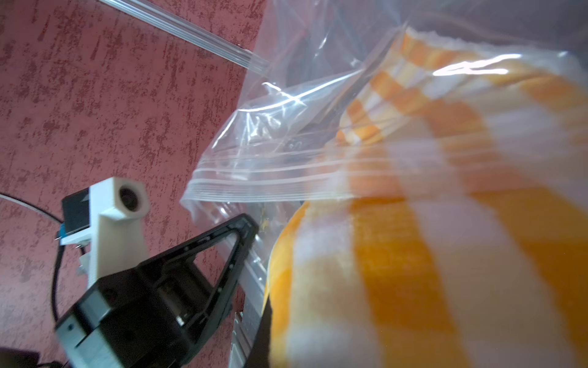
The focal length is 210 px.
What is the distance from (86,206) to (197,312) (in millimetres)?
114

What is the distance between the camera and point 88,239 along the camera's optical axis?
0.155 metres

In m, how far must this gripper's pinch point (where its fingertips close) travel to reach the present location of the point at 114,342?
0.102

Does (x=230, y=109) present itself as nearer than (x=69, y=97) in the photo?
No

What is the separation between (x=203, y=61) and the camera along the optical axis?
62.1 cm

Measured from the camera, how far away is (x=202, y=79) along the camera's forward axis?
0.616 metres

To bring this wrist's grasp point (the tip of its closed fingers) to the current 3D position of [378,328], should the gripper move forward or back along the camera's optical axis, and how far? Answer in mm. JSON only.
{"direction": "back", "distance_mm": 47}

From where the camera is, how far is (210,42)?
2.020ft

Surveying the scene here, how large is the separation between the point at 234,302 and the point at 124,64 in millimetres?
669

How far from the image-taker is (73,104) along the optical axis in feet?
1.546

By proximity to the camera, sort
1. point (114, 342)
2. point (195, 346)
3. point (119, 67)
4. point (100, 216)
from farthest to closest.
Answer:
point (119, 67) > point (100, 216) > point (114, 342) > point (195, 346)

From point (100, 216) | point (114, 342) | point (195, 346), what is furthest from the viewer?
point (100, 216)

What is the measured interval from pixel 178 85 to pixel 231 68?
6.92 inches

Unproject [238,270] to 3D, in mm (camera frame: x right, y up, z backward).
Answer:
(-39, -62, -154)

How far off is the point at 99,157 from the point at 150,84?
21.2 centimetres

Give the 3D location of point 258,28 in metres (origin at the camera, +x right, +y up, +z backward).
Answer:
(-0.089, 0.394, -0.571)

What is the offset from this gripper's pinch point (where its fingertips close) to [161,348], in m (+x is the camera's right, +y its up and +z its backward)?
(-0.081, -0.046, -0.032)

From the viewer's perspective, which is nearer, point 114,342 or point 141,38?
point 114,342

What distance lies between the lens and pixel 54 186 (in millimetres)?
446

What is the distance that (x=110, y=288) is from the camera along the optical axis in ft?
0.397

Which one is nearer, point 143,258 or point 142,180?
point 143,258

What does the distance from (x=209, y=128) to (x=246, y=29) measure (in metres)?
0.278

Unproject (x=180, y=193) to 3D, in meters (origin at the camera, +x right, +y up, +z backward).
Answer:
(-0.303, -0.030, -0.565)

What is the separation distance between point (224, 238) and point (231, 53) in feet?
2.155

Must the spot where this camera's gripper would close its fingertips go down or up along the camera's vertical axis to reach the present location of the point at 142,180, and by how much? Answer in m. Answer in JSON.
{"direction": "up", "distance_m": 0.053}

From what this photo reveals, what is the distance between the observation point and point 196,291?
152 mm

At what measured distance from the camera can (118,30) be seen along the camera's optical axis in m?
0.522
